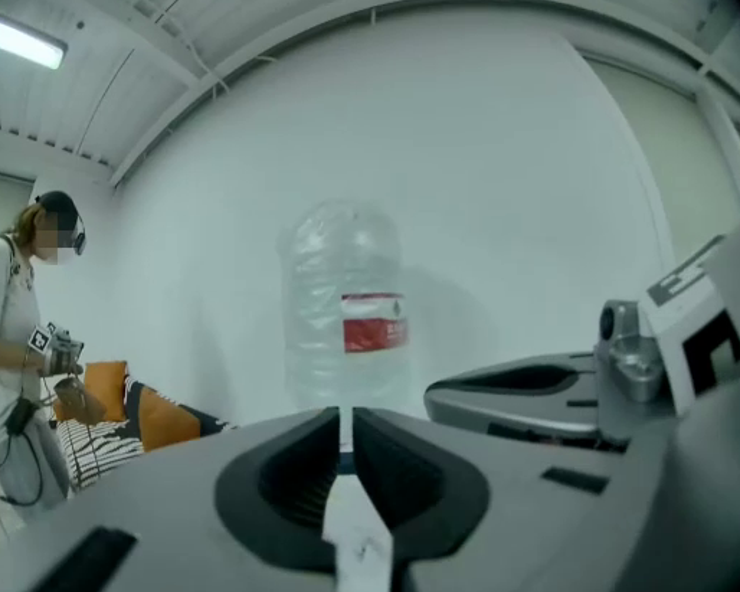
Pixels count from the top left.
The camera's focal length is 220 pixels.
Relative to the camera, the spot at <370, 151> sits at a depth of 0.69 m.
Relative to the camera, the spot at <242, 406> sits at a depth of 0.76 m.
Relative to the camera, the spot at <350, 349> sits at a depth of 0.36 m.
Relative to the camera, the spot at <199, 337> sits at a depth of 0.85 m.
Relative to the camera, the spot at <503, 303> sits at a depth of 0.56 m.
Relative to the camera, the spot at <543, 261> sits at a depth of 0.54 m.
